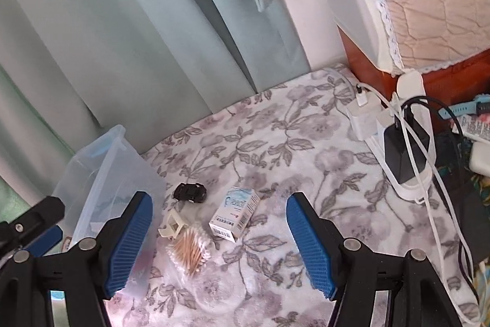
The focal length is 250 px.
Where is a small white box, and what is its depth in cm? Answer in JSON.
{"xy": [235, 214], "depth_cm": 33.0}
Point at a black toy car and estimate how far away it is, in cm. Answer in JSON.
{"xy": [191, 193], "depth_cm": 41.5}
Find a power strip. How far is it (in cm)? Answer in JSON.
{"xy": [409, 84], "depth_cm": 23.8}
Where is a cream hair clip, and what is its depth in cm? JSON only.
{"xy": [174, 224], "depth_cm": 39.6}
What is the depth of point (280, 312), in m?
0.217
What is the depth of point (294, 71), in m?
0.512
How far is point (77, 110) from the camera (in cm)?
53.6
